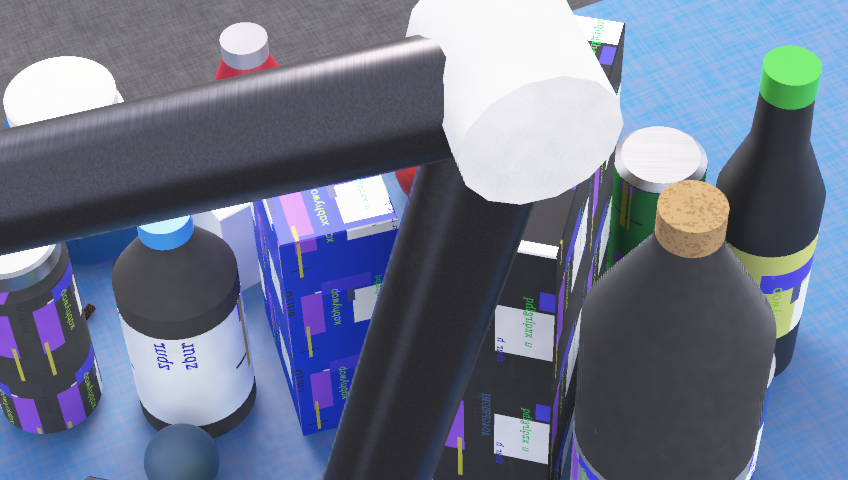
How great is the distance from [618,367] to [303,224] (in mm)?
223

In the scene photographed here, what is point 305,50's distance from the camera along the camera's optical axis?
2244 millimetres

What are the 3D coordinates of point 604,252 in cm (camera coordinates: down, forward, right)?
(0.7, 105.0, 10.5)

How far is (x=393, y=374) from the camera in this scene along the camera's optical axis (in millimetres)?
707

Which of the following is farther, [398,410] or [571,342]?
[571,342]

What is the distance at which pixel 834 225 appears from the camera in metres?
1.162

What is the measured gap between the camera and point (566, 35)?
23.91 inches

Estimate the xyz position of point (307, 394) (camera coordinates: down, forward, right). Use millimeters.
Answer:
(89, 1033, -67)

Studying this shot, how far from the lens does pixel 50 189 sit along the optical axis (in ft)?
2.095

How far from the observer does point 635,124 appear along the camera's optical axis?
4.025 ft

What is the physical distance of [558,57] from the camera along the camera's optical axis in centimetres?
59.5

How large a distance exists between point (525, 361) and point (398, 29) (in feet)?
4.638

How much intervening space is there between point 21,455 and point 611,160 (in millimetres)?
385

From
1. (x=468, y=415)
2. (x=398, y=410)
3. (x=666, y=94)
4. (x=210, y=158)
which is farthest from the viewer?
(x=666, y=94)

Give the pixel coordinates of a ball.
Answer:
[181, 454]

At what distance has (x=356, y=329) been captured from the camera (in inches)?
39.48

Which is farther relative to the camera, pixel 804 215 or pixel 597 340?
pixel 804 215

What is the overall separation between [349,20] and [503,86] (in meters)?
1.710
